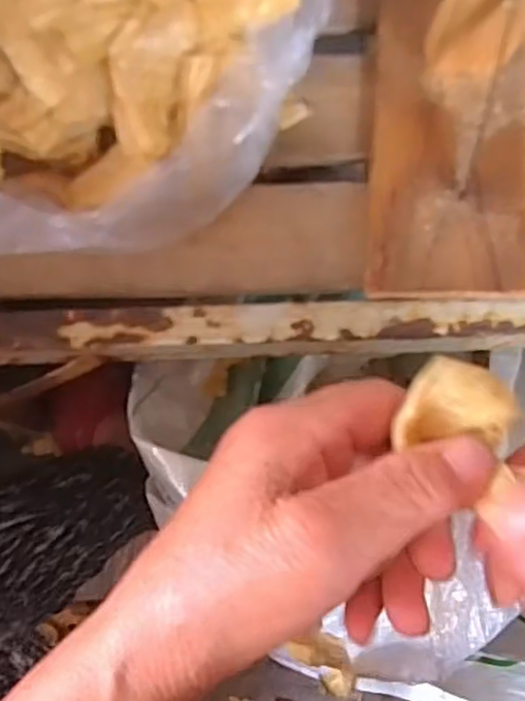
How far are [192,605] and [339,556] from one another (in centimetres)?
4.3

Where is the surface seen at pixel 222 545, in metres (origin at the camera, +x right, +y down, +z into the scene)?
(-0.010, 0.053, 0.183)

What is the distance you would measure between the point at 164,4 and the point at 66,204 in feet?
0.336

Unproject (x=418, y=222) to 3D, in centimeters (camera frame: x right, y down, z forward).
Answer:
(8.2, -6.4, 36.5)

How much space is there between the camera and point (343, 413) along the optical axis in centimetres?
20.9

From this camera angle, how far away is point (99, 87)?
347 millimetres

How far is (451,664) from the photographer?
36.8cm

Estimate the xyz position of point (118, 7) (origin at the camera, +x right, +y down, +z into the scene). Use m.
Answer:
(-0.061, -0.148, 0.335)

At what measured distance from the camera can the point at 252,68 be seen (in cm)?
34.6

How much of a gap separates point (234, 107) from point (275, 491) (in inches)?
8.95

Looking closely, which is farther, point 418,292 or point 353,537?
point 418,292

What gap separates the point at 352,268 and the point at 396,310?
0.032 m

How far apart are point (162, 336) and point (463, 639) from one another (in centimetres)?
23.7

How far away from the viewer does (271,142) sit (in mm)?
382

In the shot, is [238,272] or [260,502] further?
[238,272]

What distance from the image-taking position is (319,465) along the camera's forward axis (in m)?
0.199

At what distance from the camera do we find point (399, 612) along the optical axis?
0.209 m

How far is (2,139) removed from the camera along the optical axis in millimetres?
353

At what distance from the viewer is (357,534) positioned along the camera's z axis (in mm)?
175
